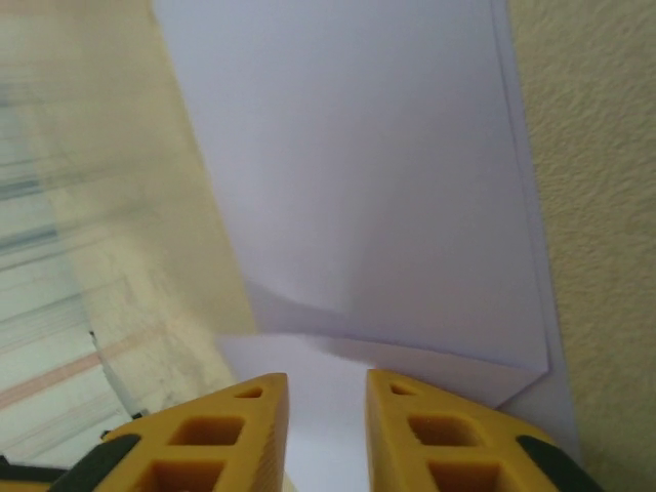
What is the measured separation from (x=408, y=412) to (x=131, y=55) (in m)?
0.161

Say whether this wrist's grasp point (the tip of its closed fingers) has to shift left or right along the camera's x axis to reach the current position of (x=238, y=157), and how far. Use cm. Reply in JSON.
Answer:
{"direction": "left", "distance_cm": 2.7}

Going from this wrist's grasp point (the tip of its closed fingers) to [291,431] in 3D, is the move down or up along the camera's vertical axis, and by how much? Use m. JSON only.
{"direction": "down", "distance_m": 0.039}

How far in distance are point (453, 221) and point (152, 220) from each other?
0.569 ft

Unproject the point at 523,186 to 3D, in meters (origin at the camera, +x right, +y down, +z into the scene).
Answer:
(0.030, -0.009, 0.061)

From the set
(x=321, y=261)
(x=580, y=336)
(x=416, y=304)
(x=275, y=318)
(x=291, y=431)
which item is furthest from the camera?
(x=291, y=431)

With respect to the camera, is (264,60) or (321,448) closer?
(264,60)

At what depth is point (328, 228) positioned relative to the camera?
9.9 cm

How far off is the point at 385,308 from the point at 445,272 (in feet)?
0.068

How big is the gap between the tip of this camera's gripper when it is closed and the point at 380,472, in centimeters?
2.3

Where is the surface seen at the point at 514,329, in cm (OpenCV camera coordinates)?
(3.3, 1.5, 7.0)

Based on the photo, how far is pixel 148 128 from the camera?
16.8 cm

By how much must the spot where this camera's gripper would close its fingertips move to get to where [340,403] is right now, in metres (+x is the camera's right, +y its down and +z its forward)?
(0.004, 0.015, 0.028)

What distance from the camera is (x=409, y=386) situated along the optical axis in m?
0.082

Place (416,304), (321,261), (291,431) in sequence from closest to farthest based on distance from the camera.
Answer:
(416,304) < (321,261) < (291,431)

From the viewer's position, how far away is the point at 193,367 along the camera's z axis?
0.779 ft

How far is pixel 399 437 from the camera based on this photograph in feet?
0.209

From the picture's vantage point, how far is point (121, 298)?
0.344 meters

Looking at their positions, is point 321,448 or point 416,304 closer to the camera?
point 416,304

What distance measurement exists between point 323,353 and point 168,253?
11.7 centimetres

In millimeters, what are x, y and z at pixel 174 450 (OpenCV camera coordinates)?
(-23, 31, 60)

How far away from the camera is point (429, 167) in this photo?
7.2cm

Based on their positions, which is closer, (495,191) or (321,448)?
(495,191)

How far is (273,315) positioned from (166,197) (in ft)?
0.263

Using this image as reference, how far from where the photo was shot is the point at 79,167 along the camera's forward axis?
0.300 meters

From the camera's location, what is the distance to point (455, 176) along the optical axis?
0.069m

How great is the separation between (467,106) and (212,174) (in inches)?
3.78
